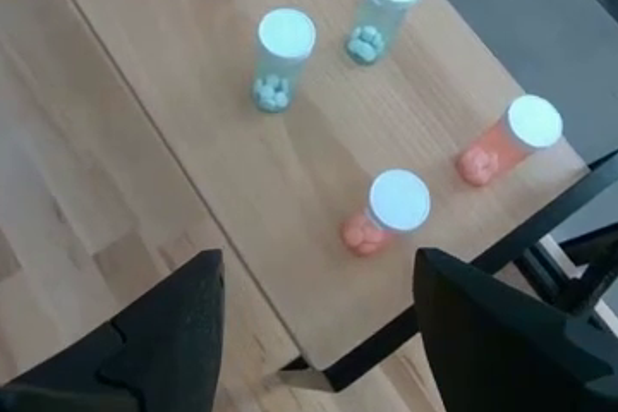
### Assuming the lens faces north, is the white cap at (x=399, y=199) east or west of the pink bottle at (x=526, y=131)?
west

### If image x increased to the left instead, would the x of the white cap at (x=399, y=199) minus the x of the pink bottle at (x=526, y=131) be positive or negative?
positive

